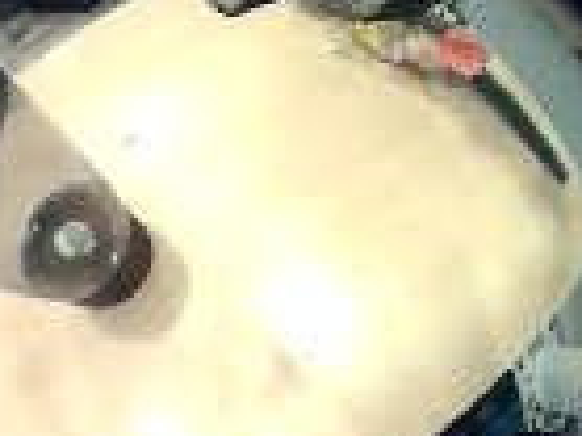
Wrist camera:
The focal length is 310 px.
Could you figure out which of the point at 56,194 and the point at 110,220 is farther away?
the point at 110,220
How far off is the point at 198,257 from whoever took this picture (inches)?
13.5 in
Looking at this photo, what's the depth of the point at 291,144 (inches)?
16.3 in
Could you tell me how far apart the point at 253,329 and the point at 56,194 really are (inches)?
9.5 in
